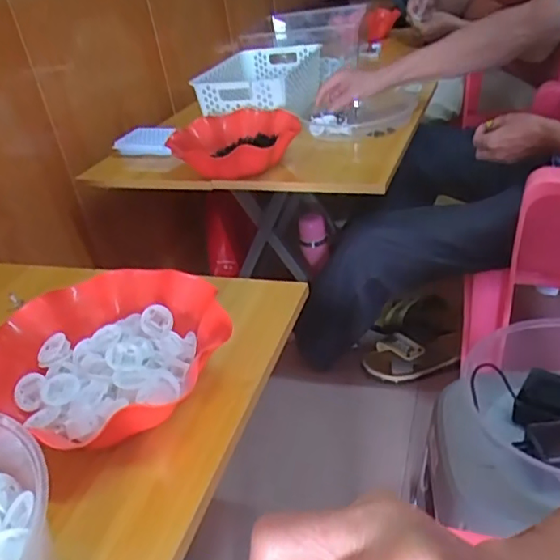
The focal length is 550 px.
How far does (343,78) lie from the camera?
1.009m

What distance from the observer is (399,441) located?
3.442 ft

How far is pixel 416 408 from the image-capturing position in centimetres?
108.5

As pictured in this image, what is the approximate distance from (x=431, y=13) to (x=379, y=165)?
59.7 centimetres

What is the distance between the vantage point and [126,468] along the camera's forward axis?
0.440 metres

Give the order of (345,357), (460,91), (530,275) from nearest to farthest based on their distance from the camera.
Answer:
(530,275) → (345,357) → (460,91)

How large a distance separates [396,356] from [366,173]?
1.280 feet

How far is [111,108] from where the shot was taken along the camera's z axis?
1.239m

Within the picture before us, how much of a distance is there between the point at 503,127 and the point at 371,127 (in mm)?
227

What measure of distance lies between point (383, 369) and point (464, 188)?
0.437 m

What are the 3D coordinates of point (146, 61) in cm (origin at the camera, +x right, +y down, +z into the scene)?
(-32.3, -52.9, 132.5)

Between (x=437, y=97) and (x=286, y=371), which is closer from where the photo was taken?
(x=286, y=371)

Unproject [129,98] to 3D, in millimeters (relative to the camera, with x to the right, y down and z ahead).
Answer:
(-357, -430, 1292)

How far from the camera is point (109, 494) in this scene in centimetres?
43.1

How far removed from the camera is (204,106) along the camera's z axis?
1.101 m

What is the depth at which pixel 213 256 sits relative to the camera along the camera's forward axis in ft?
5.274

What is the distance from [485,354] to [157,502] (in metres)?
0.445

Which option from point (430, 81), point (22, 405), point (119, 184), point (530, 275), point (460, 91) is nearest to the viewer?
point (22, 405)

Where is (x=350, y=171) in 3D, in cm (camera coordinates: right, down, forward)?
(13.5, -21.0, 105.5)

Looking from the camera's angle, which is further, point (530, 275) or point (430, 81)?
point (430, 81)

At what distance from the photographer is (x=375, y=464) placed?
1.026 m

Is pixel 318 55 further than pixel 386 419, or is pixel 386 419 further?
pixel 318 55

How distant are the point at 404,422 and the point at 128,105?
0.944 m
